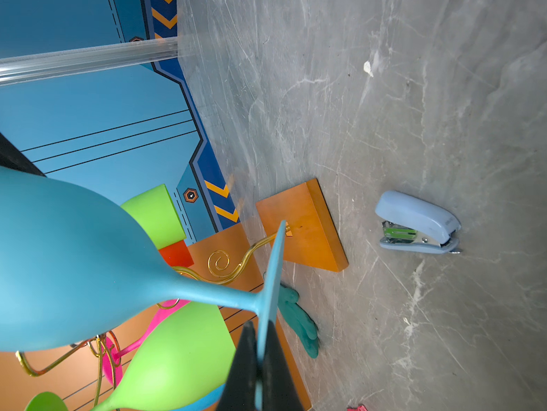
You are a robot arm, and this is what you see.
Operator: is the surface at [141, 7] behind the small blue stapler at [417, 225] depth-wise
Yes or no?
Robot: yes
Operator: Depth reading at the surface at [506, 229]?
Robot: about 17 cm
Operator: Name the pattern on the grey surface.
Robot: Marbled, with pale veins
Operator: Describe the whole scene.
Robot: A grey marbled surface holds a small light blue stapler and a wooden block with a curled gold wire stand. Several brightly coloured plastic goblet-like items in blue, green and pink are on the left, and a dark gripper shows at the bottom edge. Behind them is a blue and orange backdrop with dark lines and chevron markings.
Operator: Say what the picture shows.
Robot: It shows a sideways view of a grey marbled surface with a stapler, colourful plastic goblet-like items and a wooden-based gold wire stand, with part of a gripper in view.
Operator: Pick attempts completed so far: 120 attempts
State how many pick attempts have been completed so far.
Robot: 120 attempts
